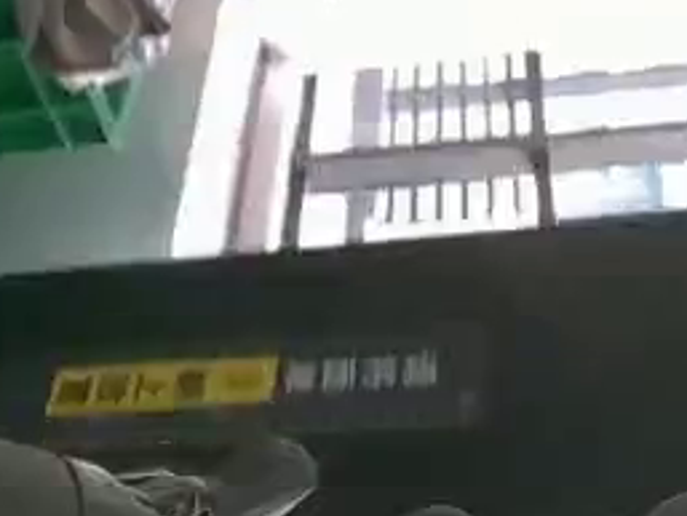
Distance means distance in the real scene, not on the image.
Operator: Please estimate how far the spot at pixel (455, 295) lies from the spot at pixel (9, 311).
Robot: Roughly 19.4 centimetres.
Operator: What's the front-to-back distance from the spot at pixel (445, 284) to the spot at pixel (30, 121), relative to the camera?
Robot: Roughly 19.7 centimetres.
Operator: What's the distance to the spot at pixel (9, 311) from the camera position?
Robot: The camera is 51.5 centimetres from the spot at pixel (9, 311).
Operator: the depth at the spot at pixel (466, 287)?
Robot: It's roughly 47.3 centimetres from the lens.
